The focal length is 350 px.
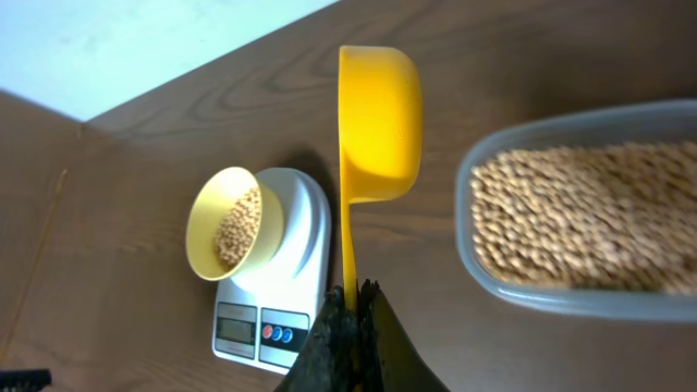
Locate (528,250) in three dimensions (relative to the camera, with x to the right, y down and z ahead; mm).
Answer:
(120, 37, 230)

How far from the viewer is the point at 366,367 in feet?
0.216

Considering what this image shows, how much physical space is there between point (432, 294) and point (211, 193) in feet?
0.849

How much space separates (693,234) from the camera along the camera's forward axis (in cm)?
20.4

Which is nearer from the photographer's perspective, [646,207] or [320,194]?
[646,207]

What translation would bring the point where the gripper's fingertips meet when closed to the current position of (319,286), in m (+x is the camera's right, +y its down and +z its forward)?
(-0.025, 0.058, 0.260)

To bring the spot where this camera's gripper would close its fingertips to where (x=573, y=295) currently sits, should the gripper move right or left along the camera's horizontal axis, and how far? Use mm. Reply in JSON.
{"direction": "right", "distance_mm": 131}

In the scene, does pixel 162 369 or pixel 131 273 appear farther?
pixel 131 273

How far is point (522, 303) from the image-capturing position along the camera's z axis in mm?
211

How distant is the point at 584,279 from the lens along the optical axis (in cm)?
21.2

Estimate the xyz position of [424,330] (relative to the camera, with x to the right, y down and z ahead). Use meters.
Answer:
(0.069, 0.118, 0.306)

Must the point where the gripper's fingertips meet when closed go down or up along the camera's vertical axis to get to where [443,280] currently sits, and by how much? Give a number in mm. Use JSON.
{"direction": "down", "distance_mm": 41}

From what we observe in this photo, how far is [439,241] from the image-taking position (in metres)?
0.321

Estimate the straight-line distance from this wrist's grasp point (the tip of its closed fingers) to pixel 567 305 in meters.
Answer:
0.167

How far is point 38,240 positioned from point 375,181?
1049 mm

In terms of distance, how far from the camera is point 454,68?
367 millimetres

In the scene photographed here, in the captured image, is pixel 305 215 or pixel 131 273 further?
pixel 131 273

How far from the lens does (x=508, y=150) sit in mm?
247

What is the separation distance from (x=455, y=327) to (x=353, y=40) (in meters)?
0.362

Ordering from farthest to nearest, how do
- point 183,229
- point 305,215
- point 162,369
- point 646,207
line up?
point 183,229 → point 162,369 → point 305,215 → point 646,207

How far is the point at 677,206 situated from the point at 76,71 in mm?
948

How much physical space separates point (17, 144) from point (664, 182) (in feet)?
3.805

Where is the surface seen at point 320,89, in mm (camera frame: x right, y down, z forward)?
(-32, -138, 467)

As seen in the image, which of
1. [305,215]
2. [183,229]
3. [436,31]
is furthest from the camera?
[183,229]

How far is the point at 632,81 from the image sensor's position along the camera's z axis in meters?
0.275

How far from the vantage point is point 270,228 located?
350 mm

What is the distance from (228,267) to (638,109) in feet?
1.202
